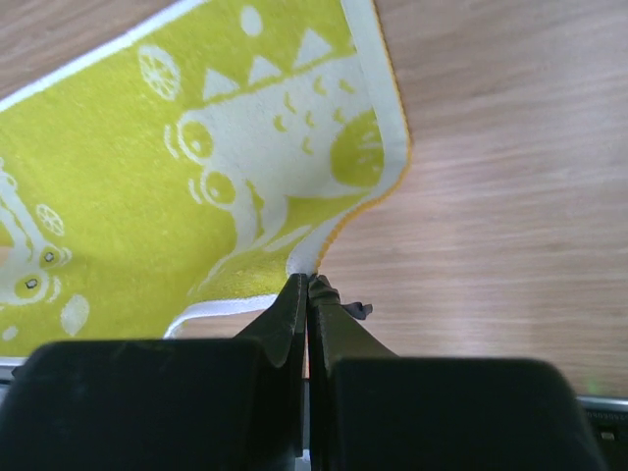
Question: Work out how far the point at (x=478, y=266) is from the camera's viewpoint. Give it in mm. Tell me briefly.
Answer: From where the picture was taken, the point at (x=478, y=266) is about 245 millimeters away.

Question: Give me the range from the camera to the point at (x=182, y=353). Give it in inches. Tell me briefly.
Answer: Seen from the camera, the point at (x=182, y=353) lies at a depth of 1.4 inches.

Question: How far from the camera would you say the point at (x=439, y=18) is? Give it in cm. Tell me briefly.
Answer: In camera coordinates, the point at (x=439, y=18) has a depth of 18.3 centimeters.

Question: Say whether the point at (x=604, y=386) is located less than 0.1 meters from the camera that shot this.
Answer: No.

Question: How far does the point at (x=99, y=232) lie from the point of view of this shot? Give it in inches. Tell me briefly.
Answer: Relative to the camera, the point at (x=99, y=232) sits at a depth of 13.4 inches.

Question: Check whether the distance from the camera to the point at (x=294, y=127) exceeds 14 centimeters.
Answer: Yes.

